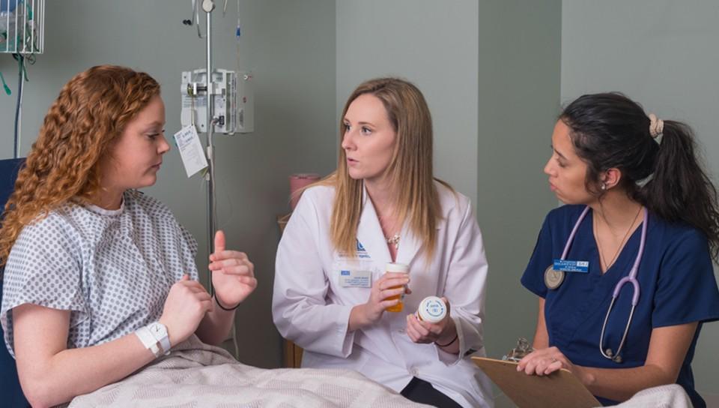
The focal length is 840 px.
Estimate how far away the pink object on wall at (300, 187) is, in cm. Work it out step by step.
Edges: (319, 175), (290, 208)
True size ≈ 17.0 cm
Size in the image = √((319 - 290)² + (208 - 175)²) = 44 px
Distance from the camera = focal length × true size / size in the image = 840 × 17.0 / 44 = 324.5 cm
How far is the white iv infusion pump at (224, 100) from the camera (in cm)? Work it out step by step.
Edges: (181, 101), (253, 101)
True size ≈ 24.5 cm
Size in the image = 253 - 181 = 72 px
Distance from the camera = focal length × true size / size in the image = 840 × 24.5 / 72 = 285.8 cm
